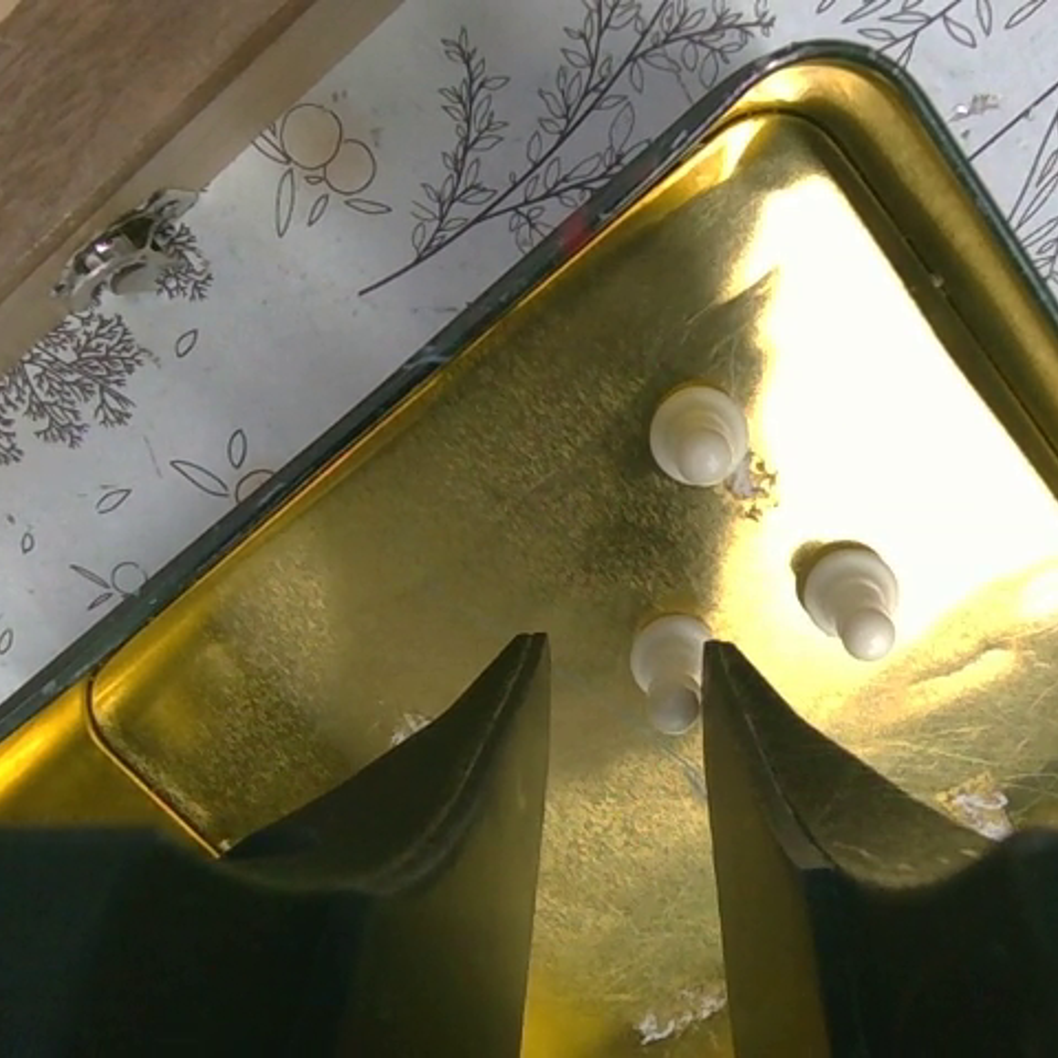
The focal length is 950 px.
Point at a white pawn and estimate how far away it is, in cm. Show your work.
Position in the image: (849, 585)
Opposite edges: (827, 632), (889, 569)
Apparent span = √((889 − 827)² + (632 − 569)²) = 88 px
Physical span ≈ 1.5 cm
Depth = focal length × physical span / apparent span = 950 × 1.5 / 88 = 16.2 cm
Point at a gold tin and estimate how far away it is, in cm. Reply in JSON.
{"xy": [792, 265], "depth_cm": 14.9}
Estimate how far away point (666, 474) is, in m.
0.160
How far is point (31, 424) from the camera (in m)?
0.166
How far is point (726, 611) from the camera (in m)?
0.167
